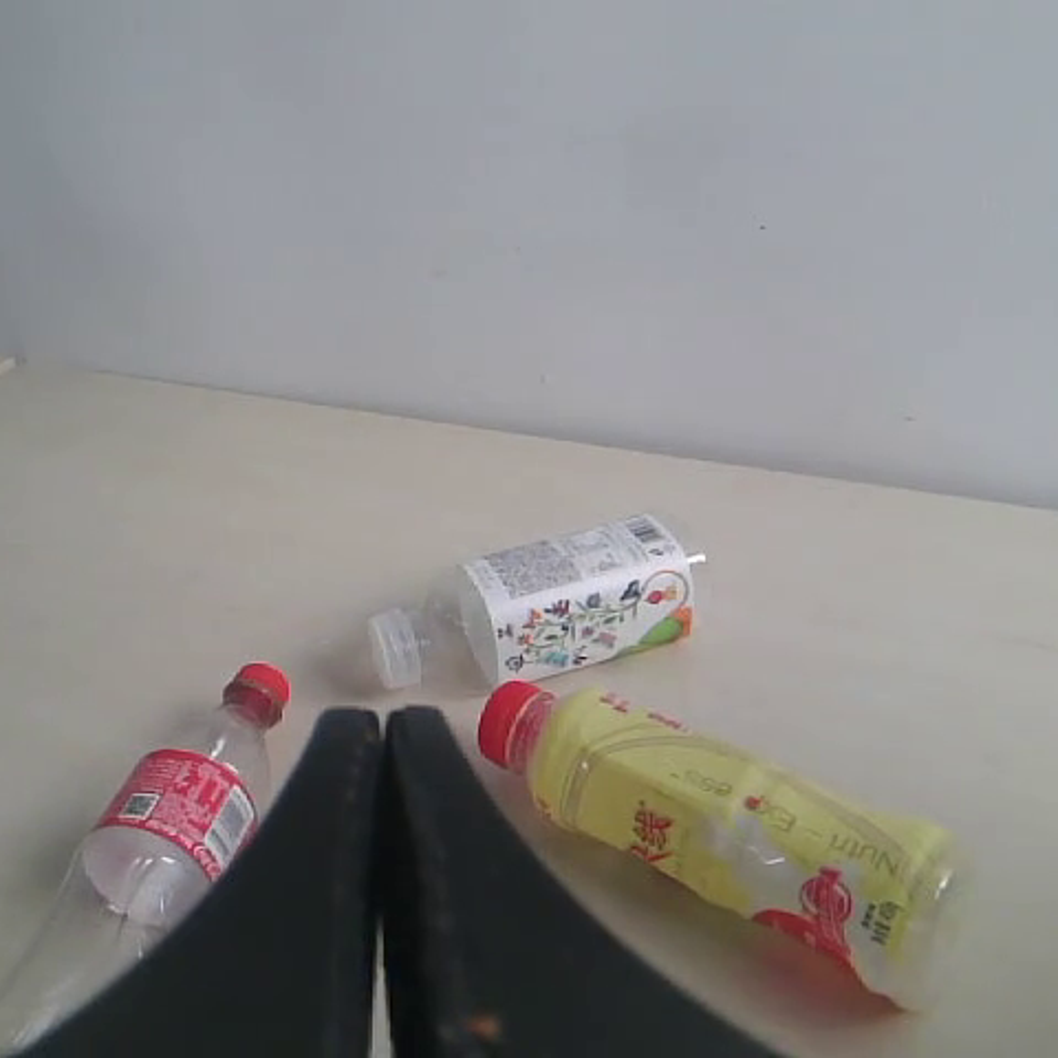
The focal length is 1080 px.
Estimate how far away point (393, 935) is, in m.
0.101
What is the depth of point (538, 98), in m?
0.714
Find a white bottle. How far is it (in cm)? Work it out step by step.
Location: (547, 607)
Opposite edges: (373, 654), (688, 570)
Apparent size = √((688 - 373)² + (654 - 570)²) = 326 px
True size ≈ 17.2 cm
Distance = focal length · true size / apparent size = 1080 · 17.2 / 326 = 57.0 cm
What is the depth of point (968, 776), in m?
0.497
